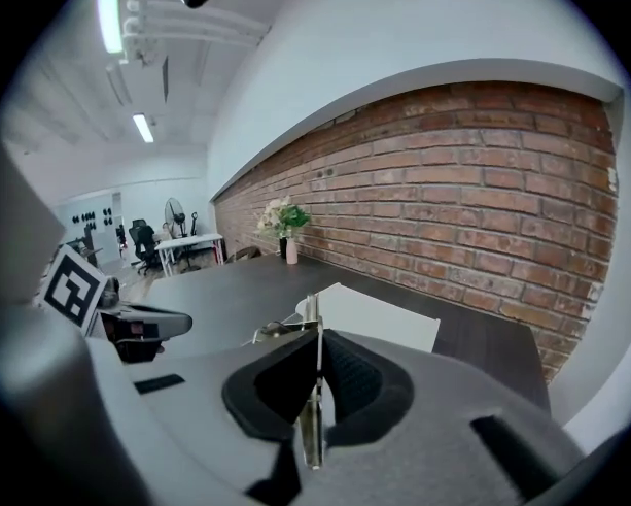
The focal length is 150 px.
Compared with the spot at 409,169, the spot at 195,136 is farther from the lens by two hundred forty-two centimetres.
Measured point to point, the spot at 228,164 and the spot at 409,169 are one hundred ninety-seven centimetres apart.
The distance from the camera to the spot at 228,164 is one hundred sixty centimetres.
